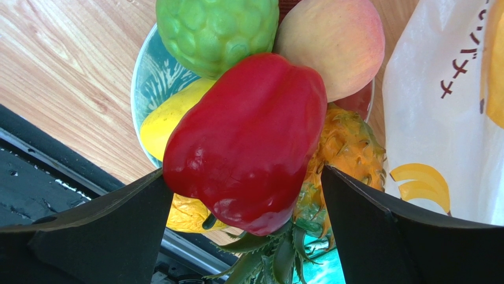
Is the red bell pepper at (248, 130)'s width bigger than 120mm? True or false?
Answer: False.
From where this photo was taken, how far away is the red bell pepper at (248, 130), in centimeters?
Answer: 11.3
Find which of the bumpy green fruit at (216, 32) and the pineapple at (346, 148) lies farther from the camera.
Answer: pineapple
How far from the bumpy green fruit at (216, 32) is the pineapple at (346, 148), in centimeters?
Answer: 11.2
